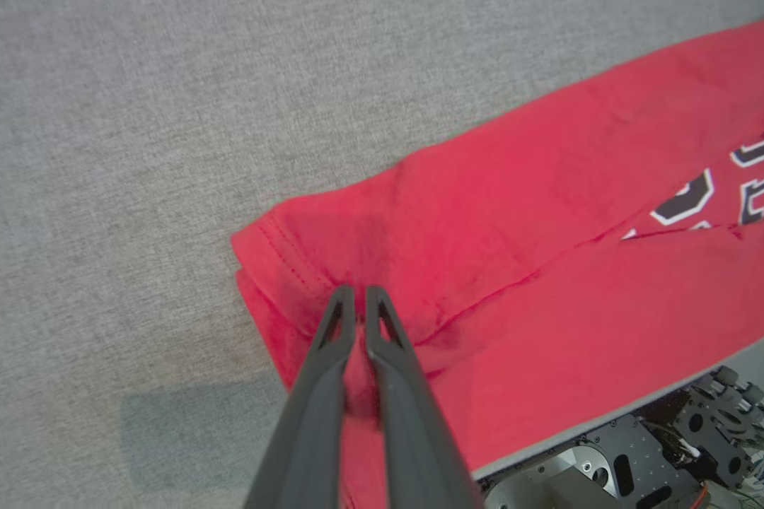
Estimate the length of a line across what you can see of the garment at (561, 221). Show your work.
Physical size ~ 13.6 cm
Endpoints: (516, 109), (634, 399)
Size in the image = sqrt((634 - 516)**2 + (399 - 109)**2) = 313 px
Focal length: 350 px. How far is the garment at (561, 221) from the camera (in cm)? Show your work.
Depth = focal length * physical size / size in the image = 350 * 13.6 / 313 = 15.2 cm
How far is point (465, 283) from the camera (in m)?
0.13
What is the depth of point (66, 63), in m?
0.12
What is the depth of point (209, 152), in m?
0.13
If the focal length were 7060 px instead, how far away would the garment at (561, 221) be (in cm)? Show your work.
Depth = focal length * physical size / size in the image = 7060 * 13.6 / 313 = 306.8 cm
